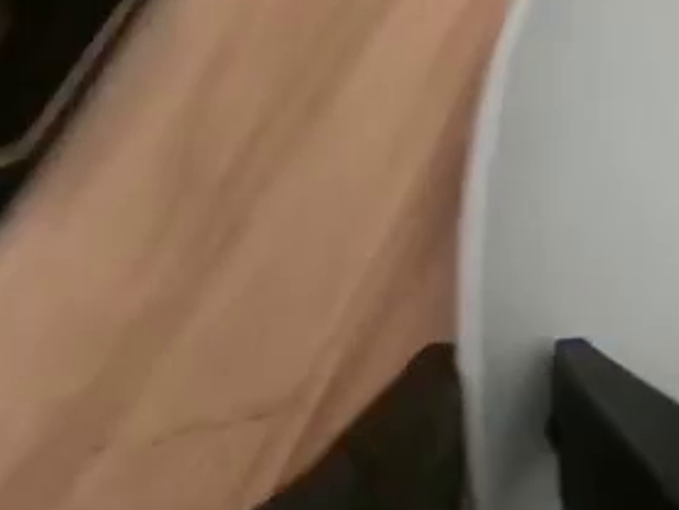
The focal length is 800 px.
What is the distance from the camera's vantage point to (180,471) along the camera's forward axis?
0.104 metres

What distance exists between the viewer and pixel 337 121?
111mm

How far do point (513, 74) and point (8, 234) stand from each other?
0.072 meters

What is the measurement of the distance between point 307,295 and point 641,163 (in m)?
0.051

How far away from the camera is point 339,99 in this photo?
0.111m

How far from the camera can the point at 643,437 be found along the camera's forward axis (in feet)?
0.237

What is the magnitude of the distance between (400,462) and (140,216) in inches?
2.19

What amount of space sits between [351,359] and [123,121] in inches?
1.76

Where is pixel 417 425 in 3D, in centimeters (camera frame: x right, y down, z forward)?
(0.8, 1.7, 7.8)

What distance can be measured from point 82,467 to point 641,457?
0.069m

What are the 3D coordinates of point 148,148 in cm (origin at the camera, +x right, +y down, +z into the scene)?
(-2.5, -1.5, 11.1)

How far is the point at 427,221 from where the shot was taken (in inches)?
4.33

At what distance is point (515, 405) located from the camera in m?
0.103

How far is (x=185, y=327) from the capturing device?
0.107 m

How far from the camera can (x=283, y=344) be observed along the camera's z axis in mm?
106

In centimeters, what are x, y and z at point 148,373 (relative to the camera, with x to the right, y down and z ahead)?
(-2.4, 1.5, 10.6)

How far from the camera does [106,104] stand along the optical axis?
0.112 m
